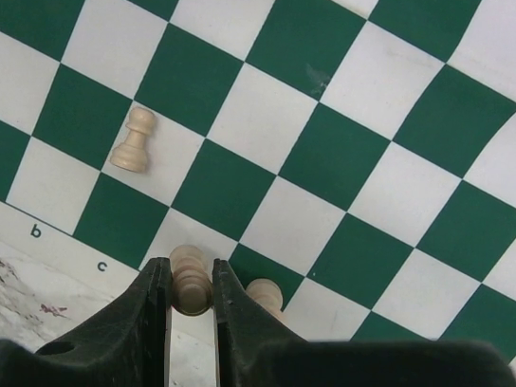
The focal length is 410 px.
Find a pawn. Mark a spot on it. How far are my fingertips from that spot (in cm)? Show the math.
Where the fingertips would meet: at (192, 268), depth ~ 14.9 cm
Pawn: at (136, 139), depth ~ 18.9 cm
Ahead = object depth - fingertip depth = 18.9 - 14.9 = 4.0 cm
Right of the fingertips ~ -2.7 cm
Down from the fingertips ~ -5.4 cm
Straight-line distance = sqrt(ahead**2 + right**2 + down**2) = sqrt(4.0**2 + (-2.7)**2 + (-5.4)**2) = 7.2 cm
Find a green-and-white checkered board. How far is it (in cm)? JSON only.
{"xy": [392, 127], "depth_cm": 18.1}
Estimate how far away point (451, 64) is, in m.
0.17
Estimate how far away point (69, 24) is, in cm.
18.1
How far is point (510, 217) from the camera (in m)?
0.19
